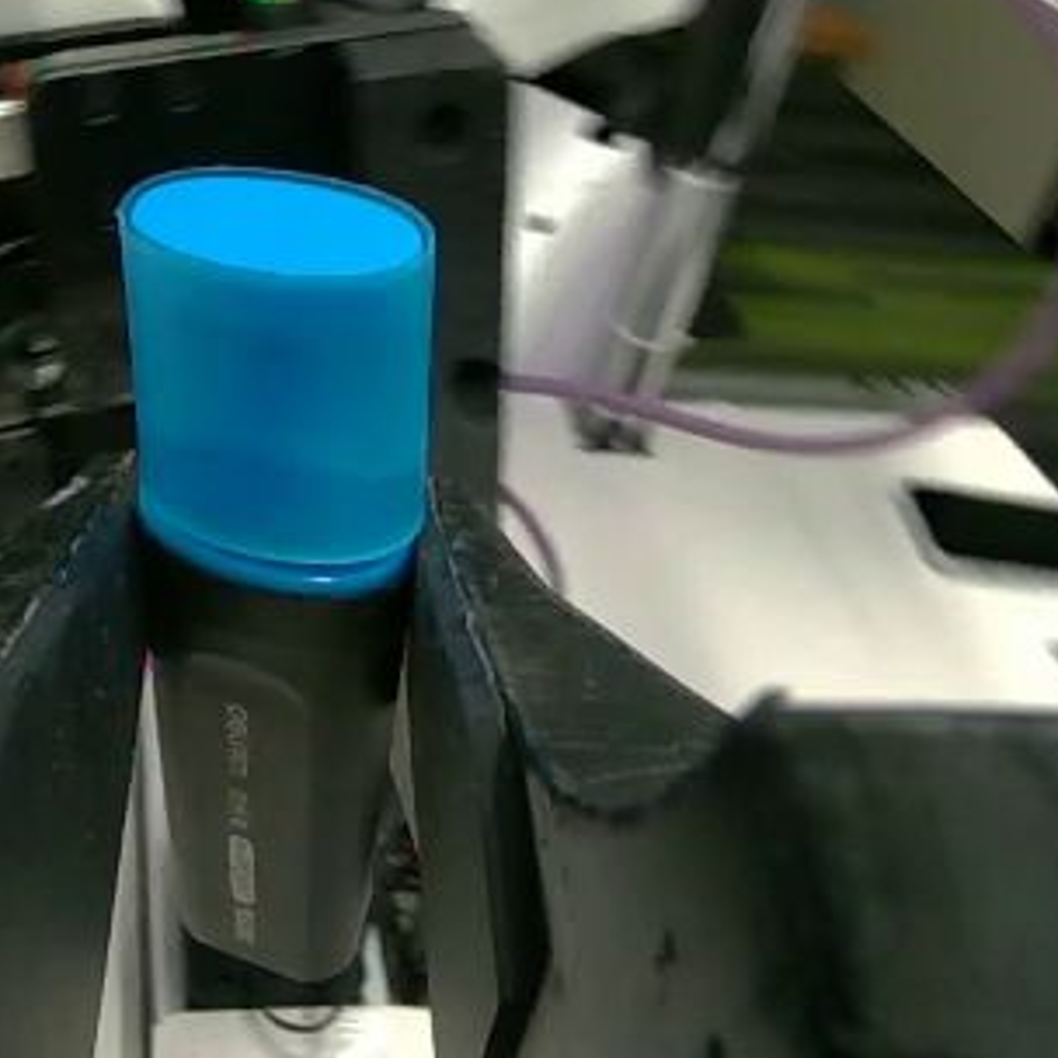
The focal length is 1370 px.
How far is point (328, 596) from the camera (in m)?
0.105
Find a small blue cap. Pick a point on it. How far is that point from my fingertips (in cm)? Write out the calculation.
Where the fingertips would meet: at (274, 503), depth ≈ 14.9 cm
Small blue cap: at (280, 287), depth ≈ 10.4 cm
Forward = object depth - fingertip depth = 10.4 - 14.9 = -4.5 cm
Right of the fingertips ≈ 0.2 cm
Down from the fingertips ≈ -2.1 cm
Distance = √(forward² + right² + down²) = √((-4.5)² + 0.2² + (-2.1)²) = 5.0 cm
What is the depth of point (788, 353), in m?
2.557
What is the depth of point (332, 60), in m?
0.175
